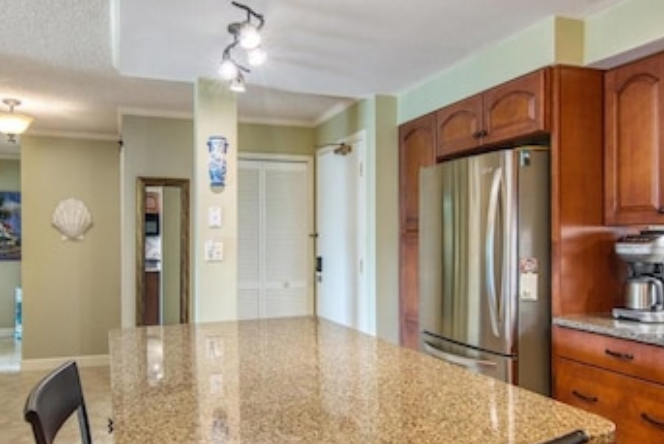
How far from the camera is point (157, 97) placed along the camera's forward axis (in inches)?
163

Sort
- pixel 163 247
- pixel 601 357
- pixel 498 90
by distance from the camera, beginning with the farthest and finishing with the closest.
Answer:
pixel 163 247, pixel 498 90, pixel 601 357

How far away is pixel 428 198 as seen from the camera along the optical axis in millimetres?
3266

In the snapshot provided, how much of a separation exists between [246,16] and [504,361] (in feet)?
6.75

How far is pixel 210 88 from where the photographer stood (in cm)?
343

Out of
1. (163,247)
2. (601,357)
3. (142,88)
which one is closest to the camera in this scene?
(601,357)

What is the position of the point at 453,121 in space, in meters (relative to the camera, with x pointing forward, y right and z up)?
(3.25, 0.73, 0.61)

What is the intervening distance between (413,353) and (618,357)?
98 cm

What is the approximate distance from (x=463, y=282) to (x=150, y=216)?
2.94 m

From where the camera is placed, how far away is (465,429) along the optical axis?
1.09m

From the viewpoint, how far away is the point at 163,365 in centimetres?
164

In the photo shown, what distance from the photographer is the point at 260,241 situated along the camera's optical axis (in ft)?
15.3

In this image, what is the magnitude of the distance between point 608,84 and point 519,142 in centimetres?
48

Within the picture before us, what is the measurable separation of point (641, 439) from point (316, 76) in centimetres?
254

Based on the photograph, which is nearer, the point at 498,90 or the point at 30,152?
the point at 498,90

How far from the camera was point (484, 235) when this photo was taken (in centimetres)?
276

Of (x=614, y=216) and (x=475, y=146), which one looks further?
(x=475, y=146)

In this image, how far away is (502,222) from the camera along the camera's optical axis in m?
2.66

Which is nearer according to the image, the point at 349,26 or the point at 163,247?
the point at 349,26

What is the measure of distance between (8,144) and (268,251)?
359 centimetres

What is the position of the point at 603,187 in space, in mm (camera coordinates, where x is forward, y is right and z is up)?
(2650, 1307, 166)

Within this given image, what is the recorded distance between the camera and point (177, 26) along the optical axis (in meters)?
2.53

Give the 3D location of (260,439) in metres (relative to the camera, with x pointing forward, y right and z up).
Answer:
(1.03, -0.14, -0.43)
